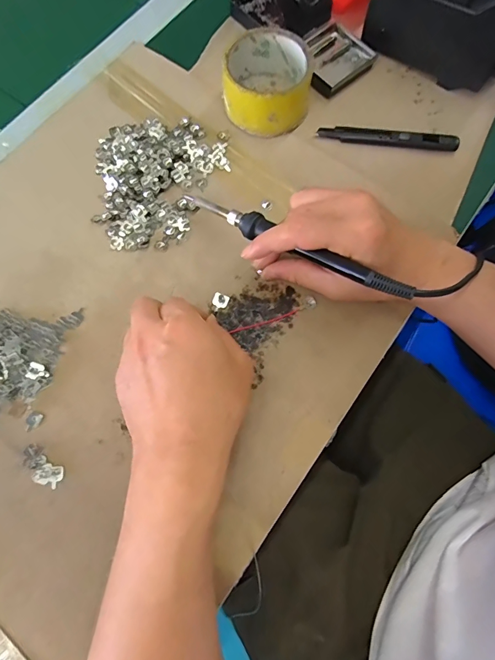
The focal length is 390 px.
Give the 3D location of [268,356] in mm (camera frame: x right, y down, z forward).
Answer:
(18, 23, 332)

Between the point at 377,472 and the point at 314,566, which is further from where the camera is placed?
the point at 377,472

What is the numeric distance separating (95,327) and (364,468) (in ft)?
1.118

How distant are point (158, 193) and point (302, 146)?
153 mm

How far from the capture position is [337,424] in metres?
0.319

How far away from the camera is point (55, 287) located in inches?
13.55

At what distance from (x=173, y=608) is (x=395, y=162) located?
1.332 ft

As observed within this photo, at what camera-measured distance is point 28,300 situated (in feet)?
1.117

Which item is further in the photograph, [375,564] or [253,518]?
[375,564]

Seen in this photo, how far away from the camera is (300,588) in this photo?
1.158 ft

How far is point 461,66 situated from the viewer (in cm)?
39.2

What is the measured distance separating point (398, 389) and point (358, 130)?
309 millimetres

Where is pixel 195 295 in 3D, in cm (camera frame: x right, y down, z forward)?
(-4.6, -3.1, 34.5)

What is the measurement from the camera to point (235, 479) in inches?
11.88

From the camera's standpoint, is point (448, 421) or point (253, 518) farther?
point (448, 421)

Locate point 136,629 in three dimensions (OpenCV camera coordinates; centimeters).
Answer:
(-6.1, 16.4, 21.1)

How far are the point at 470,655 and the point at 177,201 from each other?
0.428 metres

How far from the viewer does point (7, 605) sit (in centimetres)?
27.7

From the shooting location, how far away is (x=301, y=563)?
35.4cm

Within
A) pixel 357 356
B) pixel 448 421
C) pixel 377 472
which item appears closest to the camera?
pixel 357 356

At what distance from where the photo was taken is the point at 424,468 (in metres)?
0.466

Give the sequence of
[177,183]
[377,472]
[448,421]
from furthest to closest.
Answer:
[448,421] → [377,472] → [177,183]

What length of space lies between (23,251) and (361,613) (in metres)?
0.454
